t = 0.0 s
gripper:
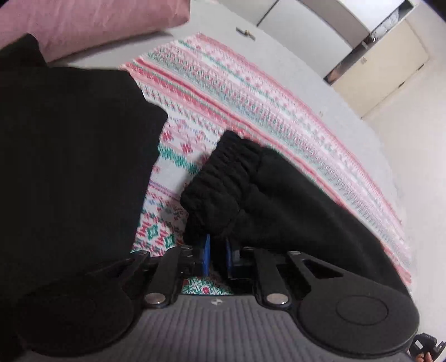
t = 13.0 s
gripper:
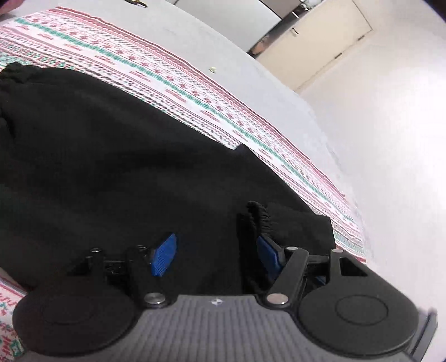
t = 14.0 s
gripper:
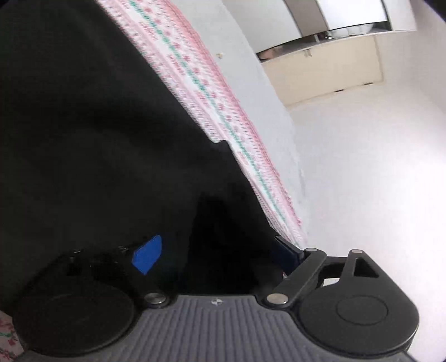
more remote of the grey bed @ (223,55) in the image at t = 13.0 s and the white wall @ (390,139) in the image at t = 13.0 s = the white wall
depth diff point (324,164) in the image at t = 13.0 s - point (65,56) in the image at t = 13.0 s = 23.9 in
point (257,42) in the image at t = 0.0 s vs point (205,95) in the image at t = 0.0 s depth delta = 17.1 in
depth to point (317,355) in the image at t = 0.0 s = 1.4 in
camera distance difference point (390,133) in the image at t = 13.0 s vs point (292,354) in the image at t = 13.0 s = 49.5 in
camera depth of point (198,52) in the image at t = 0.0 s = 16.0 in
